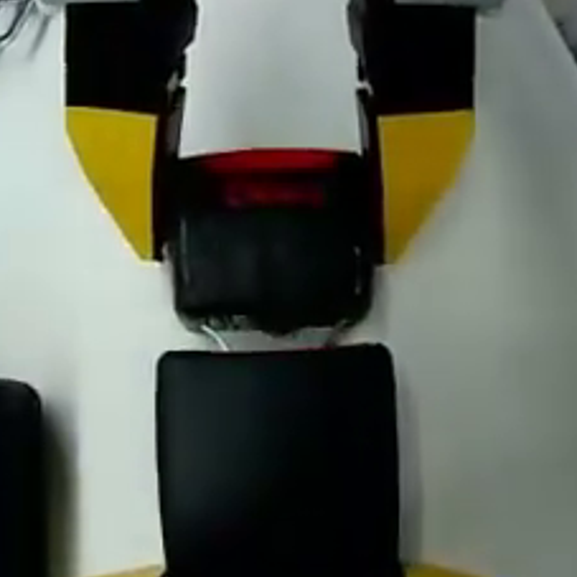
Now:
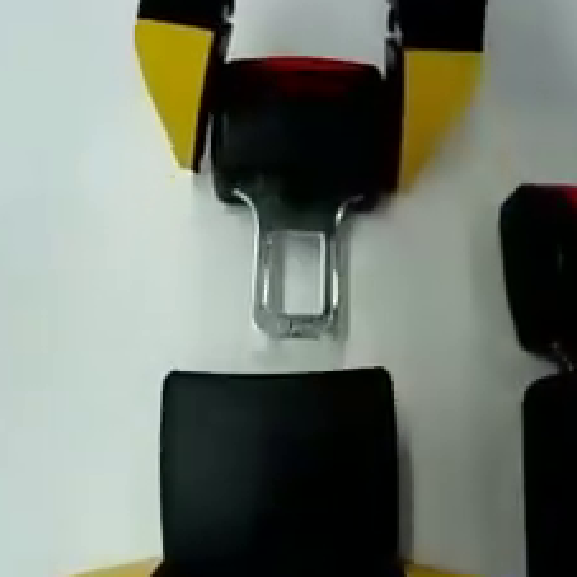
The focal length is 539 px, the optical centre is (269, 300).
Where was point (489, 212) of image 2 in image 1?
hidden
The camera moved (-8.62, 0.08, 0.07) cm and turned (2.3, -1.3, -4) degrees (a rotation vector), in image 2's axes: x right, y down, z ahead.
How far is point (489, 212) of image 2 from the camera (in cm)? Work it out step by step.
In image 1: hidden, so can't triangulate
Estimated depth ~ 15.6 cm
